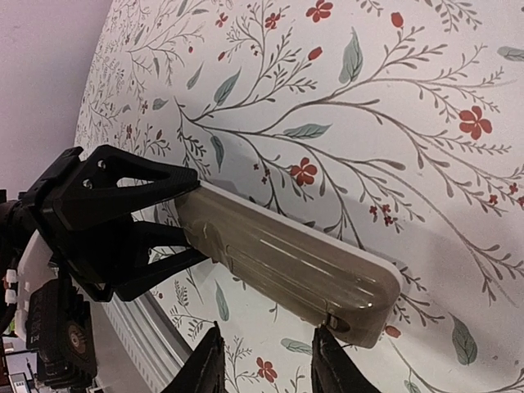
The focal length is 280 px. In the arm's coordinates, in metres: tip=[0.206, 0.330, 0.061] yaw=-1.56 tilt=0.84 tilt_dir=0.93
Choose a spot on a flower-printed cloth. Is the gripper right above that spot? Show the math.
Flower-printed cloth: pixel (361, 118)
Going straight down, the gripper lands at: (302, 317)
Gap right in the picture ≈ 0.017 m
Gap up in the picture ≈ 0.088 m
Picture right, in the arm's axes = (cos(yaw), sin(yaw)) = (cos(-1.56), sin(-1.56)) = (0.011, -1.000)
Picture up, in the arm's axes = (-sin(yaw), cos(yaw)) = (1.000, 0.011)
Move = gap right × picture right + gap up × picture up = 0.017 × (0.011, -1.000) + 0.088 × (1.000, 0.011) = (0.088, -0.016) m
New position = tip + move = (0.206, 0.330) + (0.088, -0.016) = (0.294, 0.314) m
Distance to move = √(0.088² + (-0.016)²) = 0.089 m
Lined up (within 0.02 m)? 0.089 ≥ 0.02, so no
